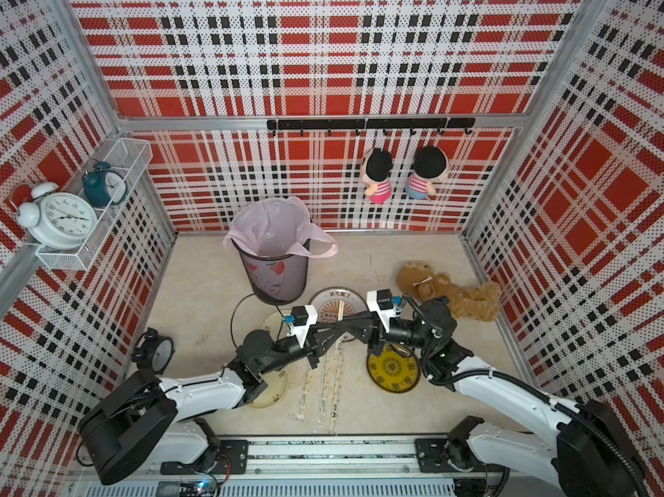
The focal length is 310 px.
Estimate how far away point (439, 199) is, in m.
1.180
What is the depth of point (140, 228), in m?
1.067
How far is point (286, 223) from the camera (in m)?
0.970
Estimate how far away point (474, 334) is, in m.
0.921
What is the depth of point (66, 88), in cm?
74.4
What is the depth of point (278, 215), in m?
0.966
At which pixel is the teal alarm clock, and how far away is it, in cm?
(103, 187), 72.5 cm
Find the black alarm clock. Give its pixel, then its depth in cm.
(152, 351), 82.5 cm
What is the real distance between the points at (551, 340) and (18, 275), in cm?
125.4
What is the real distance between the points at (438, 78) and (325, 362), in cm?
84.2
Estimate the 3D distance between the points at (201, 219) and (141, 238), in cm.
24.0
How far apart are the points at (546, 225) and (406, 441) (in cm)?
70.1
